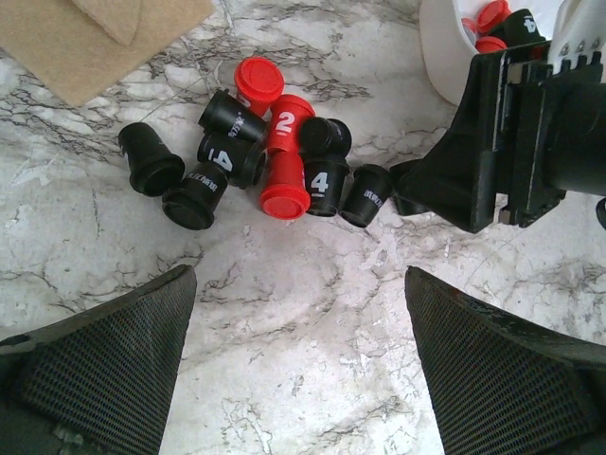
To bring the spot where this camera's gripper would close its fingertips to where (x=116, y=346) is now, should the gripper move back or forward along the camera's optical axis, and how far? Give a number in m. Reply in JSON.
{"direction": "back", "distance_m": 0.060}

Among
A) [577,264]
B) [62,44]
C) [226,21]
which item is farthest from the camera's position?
[577,264]

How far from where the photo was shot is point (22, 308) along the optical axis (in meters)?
0.212

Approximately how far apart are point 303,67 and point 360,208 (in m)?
0.147

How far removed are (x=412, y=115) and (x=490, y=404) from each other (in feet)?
1.051

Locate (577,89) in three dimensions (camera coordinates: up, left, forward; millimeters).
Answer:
(71, -140, 187)

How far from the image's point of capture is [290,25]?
0.342 m

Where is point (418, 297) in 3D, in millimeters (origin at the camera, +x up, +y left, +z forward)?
(-24, -41, 131)

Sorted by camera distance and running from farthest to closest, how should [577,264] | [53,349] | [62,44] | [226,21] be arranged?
[577,264], [226,21], [62,44], [53,349]

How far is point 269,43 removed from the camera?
32.8 cm

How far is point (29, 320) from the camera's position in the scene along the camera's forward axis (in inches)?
8.33

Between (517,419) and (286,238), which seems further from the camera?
(286,238)

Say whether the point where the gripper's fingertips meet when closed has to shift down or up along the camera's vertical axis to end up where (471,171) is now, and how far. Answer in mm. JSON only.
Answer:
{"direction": "up", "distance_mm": 53}

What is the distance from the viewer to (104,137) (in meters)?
0.256

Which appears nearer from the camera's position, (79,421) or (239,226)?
(79,421)

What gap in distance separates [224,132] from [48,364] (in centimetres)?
21.7

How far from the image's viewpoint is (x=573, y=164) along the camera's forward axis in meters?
0.184

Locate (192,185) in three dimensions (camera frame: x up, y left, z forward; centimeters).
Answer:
(2.8, 7.0, 23.4)

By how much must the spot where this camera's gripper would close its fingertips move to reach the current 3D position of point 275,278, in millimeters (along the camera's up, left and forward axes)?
(-17, 14, 116)

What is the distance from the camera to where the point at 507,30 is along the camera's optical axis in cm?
37.5

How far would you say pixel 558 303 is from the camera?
346 millimetres

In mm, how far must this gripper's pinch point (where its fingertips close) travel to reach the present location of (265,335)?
117

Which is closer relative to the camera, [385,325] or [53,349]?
[53,349]

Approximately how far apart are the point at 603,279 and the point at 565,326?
0.083m

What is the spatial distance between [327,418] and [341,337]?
2.12 inches

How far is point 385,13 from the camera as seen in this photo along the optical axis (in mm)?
389

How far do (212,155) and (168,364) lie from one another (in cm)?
16.3
